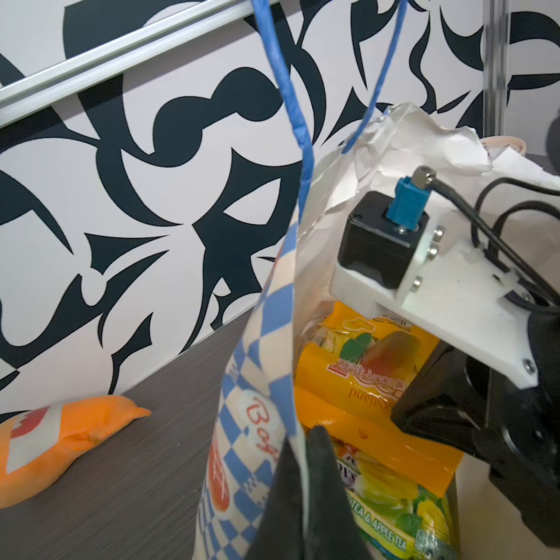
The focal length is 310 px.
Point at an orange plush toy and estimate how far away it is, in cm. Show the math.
Pixel: (26, 451)
Edges: (17, 415), (60, 475)
Span in pixels = √((60 − 17)² + (475 − 415)²) = 74 px
Real span ≈ 9.6 cm
Distance = focal length × real span ÷ span in pixels = 310 × 9.6 ÷ 74 = 40.2 cm
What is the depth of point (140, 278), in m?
0.52
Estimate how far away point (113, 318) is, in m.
0.52
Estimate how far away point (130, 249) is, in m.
0.50
